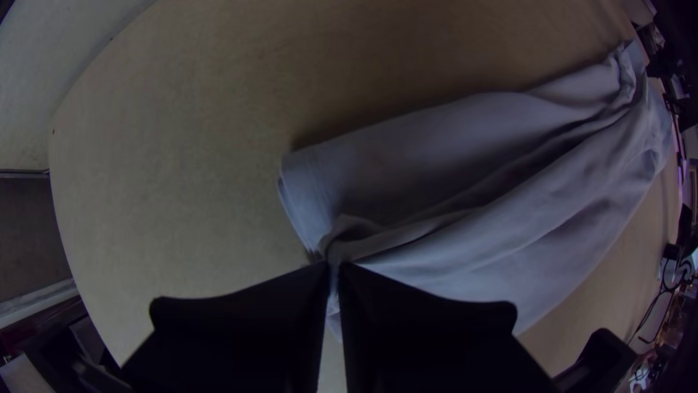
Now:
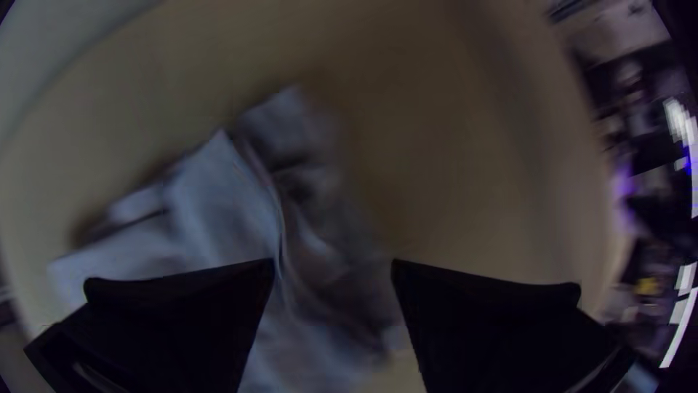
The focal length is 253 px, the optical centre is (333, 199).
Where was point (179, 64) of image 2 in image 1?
out of view
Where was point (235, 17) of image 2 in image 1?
out of view
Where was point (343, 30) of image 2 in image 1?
out of view
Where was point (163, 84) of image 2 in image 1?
out of view
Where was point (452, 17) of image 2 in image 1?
out of view
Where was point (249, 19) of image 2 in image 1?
out of view
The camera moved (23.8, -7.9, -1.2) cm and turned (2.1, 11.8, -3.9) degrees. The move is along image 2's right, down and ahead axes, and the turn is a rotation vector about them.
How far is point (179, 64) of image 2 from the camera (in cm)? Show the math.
Match in image 1: out of view, so can't triangulate
Estimated depth ≈ 19.4 cm
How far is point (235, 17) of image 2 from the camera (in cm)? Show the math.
Match in image 1: out of view, so can't triangulate
Estimated depth ≈ 20.5 cm
